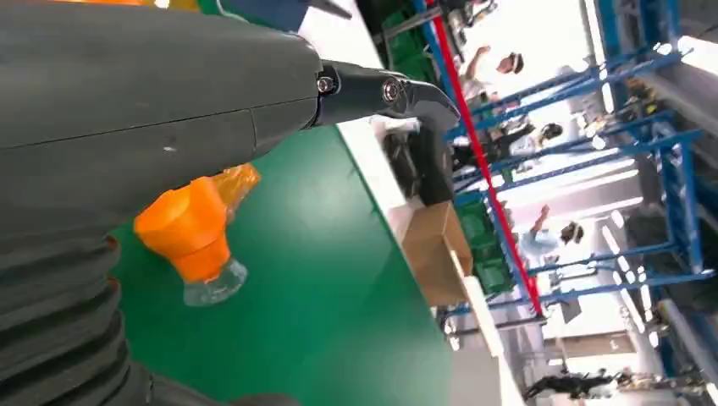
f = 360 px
Depth of pixel 135,232 from the viewer?
(A) 35.2 cm (B) 19.7 cm (C) 62.9 cm (D) 11.0 cm
Answer:
A
